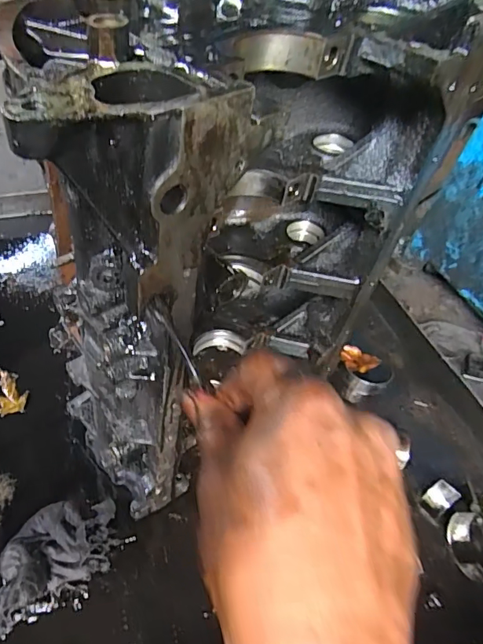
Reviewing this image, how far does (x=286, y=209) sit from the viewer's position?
537mm

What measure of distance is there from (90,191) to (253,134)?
0.279ft

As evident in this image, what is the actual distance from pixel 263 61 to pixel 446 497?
538mm

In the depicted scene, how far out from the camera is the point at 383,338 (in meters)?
0.82

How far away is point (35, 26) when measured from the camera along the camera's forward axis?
0.27 m

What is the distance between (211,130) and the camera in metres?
0.21

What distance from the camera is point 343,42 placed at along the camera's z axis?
336mm

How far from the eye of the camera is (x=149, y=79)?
0.22 meters

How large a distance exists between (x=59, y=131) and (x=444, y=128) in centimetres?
30.0

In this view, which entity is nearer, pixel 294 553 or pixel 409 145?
pixel 294 553

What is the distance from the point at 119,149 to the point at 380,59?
0.22 metres

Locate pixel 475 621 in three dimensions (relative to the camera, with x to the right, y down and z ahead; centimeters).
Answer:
(23.5, 32.0, 56.1)

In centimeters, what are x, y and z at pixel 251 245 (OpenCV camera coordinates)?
(0.2, -8.4, 52.0)

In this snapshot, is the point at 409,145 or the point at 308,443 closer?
the point at 308,443

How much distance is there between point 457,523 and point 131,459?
15.22 inches

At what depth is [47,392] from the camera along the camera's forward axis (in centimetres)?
61.5

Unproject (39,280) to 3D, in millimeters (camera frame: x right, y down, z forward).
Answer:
(-349, -71, 732)

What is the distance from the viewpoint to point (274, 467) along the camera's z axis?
15.7 centimetres

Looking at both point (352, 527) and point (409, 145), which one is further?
point (409, 145)

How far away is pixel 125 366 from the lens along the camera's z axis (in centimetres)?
33.8

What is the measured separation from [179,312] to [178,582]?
0.34m
